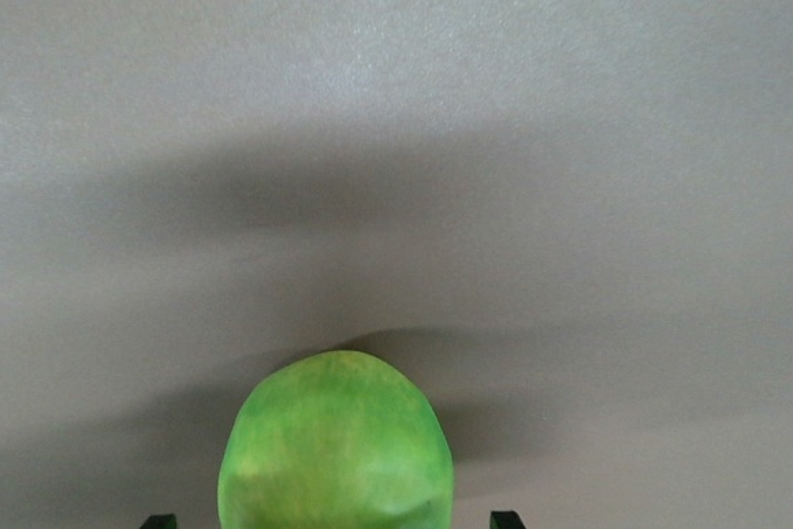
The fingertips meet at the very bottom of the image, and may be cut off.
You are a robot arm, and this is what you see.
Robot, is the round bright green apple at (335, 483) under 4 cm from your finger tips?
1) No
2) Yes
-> 2
